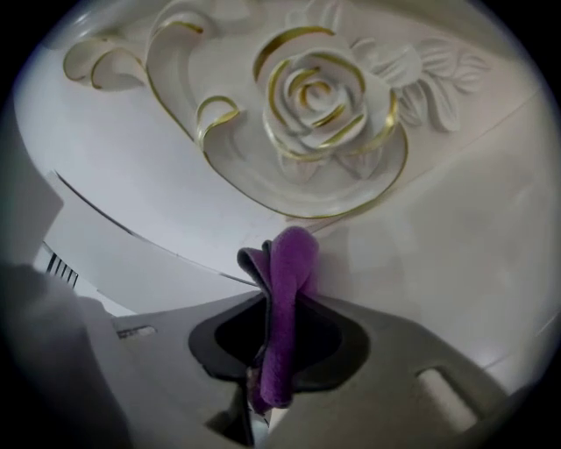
Distance from the point at 198,266 to the cloth at 294,255? -> Best guess: 0.534 metres.
Say the depth of the point at 186,274. -> I'd estimate 0.434 metres.
Depth comparison between the cloth at 294,255 and the point at 181,195: which is farther? -> I think the point at 181,195.
Range to the point at 330,198? -> Looks like 0.100 metres.
